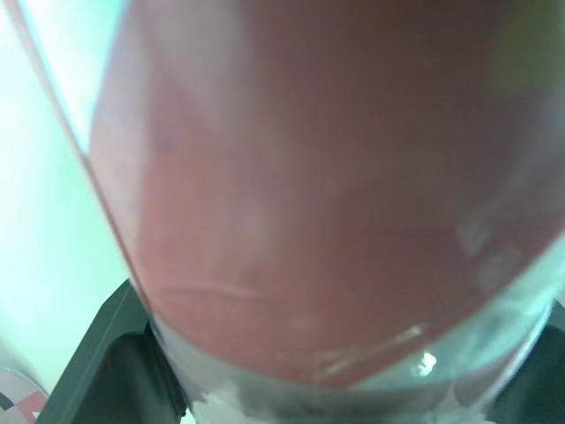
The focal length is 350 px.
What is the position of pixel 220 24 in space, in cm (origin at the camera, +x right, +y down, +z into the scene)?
(-1.9, -5.5, 10.1)

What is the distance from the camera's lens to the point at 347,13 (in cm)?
9.4

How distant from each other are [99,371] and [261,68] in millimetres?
84

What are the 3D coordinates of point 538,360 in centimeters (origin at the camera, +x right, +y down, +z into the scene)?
(4.4, 2.6, 5.9)

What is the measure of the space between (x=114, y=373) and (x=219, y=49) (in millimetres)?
88

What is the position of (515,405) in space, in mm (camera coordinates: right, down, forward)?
(42, 35, 62)

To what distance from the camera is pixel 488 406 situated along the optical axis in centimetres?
6.5

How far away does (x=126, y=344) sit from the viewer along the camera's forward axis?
0.207ft

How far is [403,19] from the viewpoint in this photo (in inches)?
3.78

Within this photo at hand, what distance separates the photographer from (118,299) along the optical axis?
68 millimetres

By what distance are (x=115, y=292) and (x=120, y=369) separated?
0.015m

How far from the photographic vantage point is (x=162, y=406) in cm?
6.7

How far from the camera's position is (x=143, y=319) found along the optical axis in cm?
6.5

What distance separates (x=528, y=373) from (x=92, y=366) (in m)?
0.076

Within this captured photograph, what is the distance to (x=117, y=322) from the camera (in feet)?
0.211

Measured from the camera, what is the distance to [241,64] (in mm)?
101
